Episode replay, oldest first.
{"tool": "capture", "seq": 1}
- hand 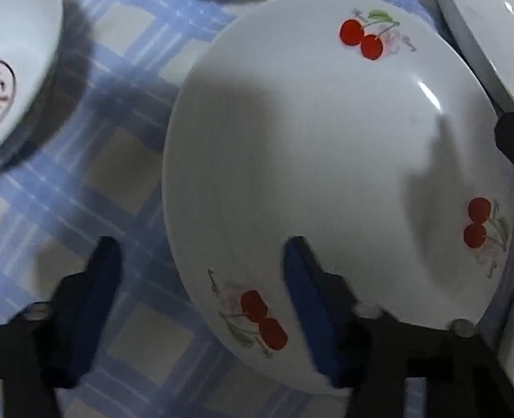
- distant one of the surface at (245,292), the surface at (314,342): The surface at (245,292).
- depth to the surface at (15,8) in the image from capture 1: 109mm.
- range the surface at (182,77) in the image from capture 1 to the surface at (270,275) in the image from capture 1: 96mm.
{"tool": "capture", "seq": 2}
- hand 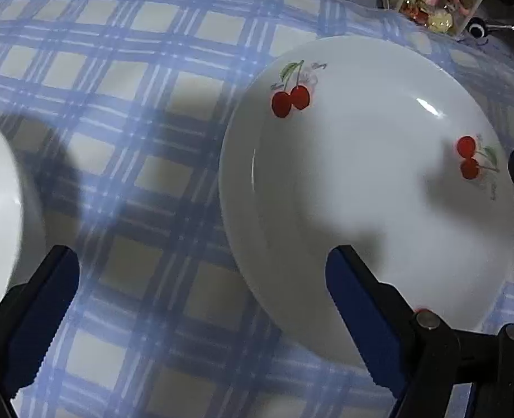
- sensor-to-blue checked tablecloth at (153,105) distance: 194mm.
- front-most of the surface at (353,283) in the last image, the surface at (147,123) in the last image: The surface at (353,283) in the last image.
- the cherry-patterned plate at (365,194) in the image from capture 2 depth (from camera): 191mm.
